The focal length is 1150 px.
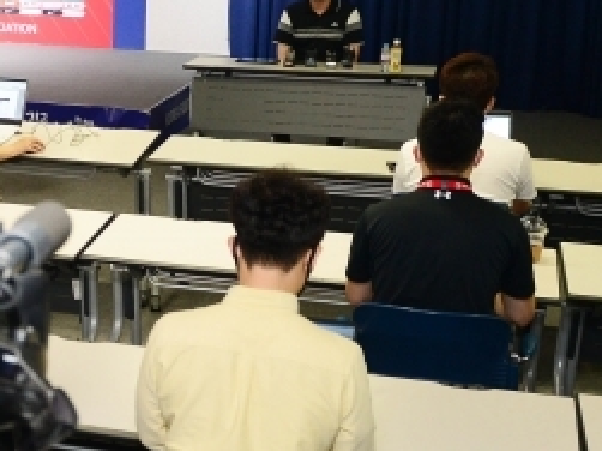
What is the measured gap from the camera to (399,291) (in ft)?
10.4

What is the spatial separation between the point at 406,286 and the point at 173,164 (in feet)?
7.30

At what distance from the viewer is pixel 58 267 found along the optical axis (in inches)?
157

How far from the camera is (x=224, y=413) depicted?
6.73ft

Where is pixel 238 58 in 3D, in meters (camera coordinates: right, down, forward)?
(-0.46, -1.20, 8.33)

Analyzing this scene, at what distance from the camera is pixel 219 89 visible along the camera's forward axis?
7676mm

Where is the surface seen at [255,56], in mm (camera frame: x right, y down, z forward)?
(-358, -1279, 8805)

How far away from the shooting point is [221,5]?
8.90 m

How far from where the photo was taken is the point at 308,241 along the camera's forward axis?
217 centimetres

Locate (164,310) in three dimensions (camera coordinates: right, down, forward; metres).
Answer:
(-0.63, 0.39, 5.26)

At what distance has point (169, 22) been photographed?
29.5 feet

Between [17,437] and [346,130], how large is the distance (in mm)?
6460

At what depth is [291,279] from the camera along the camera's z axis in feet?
7.25

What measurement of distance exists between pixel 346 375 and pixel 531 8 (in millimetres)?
6875

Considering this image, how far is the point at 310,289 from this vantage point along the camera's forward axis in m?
3.92

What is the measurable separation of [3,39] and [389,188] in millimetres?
5160
